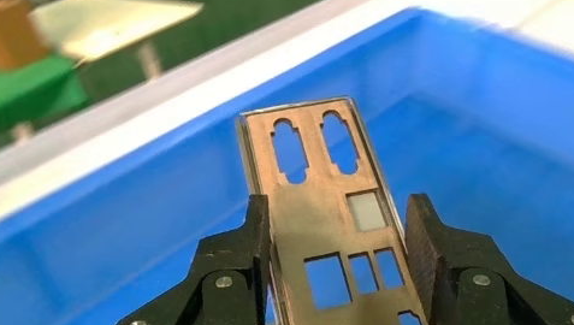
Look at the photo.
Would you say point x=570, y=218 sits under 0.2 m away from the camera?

Nope.

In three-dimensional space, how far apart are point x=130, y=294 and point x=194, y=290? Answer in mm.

Approximately 208 mm.

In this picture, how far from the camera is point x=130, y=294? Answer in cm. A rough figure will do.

Approximately 31 cm.

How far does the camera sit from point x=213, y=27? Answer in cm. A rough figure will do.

Approximately 309 cm.

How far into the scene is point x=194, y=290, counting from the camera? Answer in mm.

Approximately 117 mm.

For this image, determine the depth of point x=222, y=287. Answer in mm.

Approximately 114 mm.

